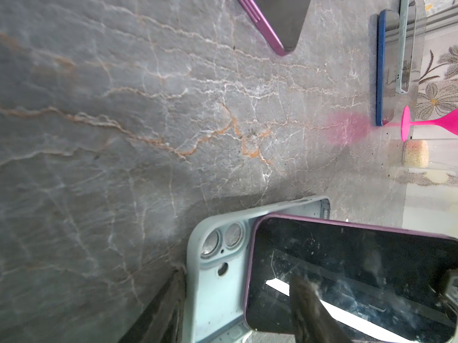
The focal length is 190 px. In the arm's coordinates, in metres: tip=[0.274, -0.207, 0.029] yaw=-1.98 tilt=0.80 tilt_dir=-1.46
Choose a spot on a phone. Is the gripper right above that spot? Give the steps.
Phone: at (375, 269)
Going straight down, the gripper lands at: (215, 264)
Error right in the image ≈ 0.084 m
Error up in the image ≈ -0.013 m
Image right, in the arm's axes = (cos(yaw), sin(yaw)) = (cos(-1.98), sin(-1.98)) = (-0.398, -0.917)
Image up, in the arm's axes = (-sin(yaw), cos(yaw)) = (0.917, -0.398)
Move = error right × image right + error up × image up = 0.084 × (-0.398, -0.917) + (-0.013) × (0.917, -0.398) = (-0.045, -0.072) m
New position = tip + move = (0.274, -0.207) + (-0.045, -0.072) = (0.229, -0.279) m
Length of the move = √((-0.045)² + (-0.072)²) = 0.085 m
Lined up (within 0.02 m)? 0.085 ≥ 0.02, so no
